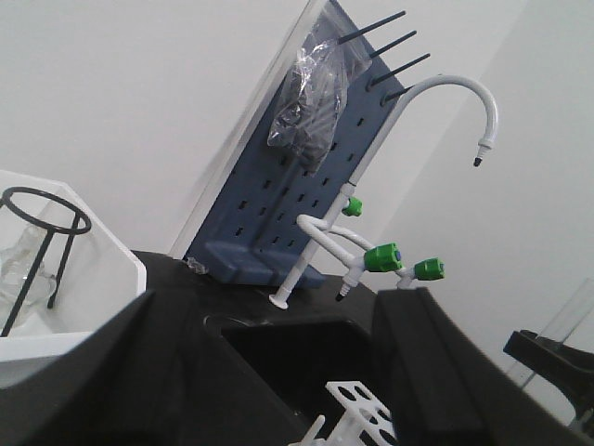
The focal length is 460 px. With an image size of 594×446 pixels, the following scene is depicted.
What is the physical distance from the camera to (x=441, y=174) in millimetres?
1440

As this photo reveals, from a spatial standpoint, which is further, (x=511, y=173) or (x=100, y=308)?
(x=511, y=173)

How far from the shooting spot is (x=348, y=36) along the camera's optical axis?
82.4cm

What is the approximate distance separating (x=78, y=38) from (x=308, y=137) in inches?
15.51

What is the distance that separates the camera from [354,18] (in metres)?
0.86

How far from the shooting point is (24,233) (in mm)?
410

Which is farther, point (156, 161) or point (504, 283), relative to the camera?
point (504, 283)

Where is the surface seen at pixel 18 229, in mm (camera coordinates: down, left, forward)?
(27, 280, 476)

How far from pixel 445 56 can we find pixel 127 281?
103.6 cm

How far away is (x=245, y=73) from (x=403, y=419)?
2.375 feet

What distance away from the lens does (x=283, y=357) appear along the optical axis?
2.583 ft

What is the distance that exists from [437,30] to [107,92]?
82.2 cm

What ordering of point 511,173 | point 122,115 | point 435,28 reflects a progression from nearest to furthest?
1. point 122,115
2. point 435,28
3. point 511,173

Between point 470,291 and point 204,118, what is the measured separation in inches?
38.79

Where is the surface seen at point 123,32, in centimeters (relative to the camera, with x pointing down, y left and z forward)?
(-21.6, 20.6, 57.8)

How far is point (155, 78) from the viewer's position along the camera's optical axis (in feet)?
2.11

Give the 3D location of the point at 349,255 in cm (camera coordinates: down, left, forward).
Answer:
(8.3, -9.8, 72.2)

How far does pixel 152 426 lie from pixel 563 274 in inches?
54.50

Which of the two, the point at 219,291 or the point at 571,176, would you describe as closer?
the point at 219,291

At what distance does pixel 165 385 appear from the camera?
81 mm

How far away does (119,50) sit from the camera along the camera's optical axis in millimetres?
586

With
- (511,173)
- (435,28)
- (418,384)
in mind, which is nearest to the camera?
(418,384)

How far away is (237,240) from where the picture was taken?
0.92m
